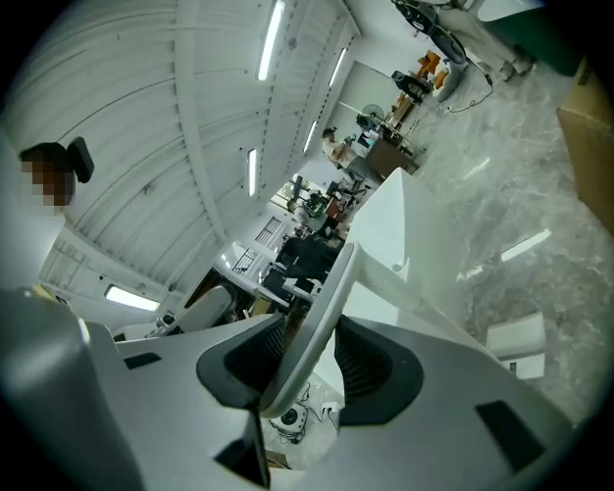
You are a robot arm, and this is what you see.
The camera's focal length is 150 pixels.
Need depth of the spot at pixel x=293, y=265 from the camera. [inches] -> 53.3
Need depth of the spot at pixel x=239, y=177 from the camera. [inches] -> 120.2
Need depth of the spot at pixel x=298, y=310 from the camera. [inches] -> 130.1
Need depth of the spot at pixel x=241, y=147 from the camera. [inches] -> 97.6
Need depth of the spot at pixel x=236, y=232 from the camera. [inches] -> 155.2
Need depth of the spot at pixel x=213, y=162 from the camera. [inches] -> 81.5
